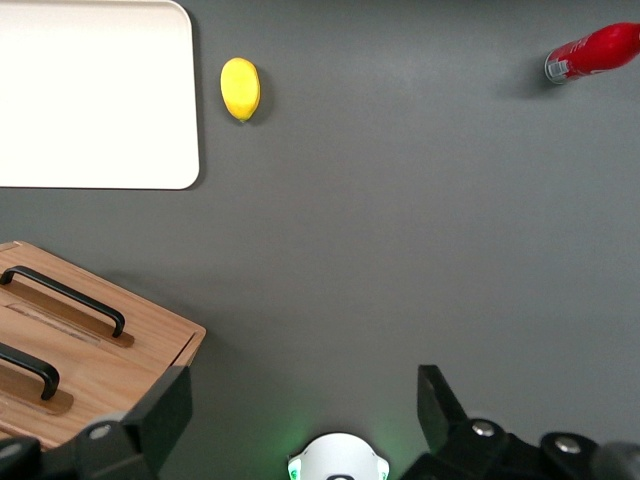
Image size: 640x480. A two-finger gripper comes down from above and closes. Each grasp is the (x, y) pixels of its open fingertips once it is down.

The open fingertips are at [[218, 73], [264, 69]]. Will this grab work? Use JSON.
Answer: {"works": true}

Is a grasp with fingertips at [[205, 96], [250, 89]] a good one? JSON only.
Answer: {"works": false, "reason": "finger_hits_object"}

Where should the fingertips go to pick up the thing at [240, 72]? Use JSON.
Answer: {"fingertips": [[219, 91], [268, 91]]}

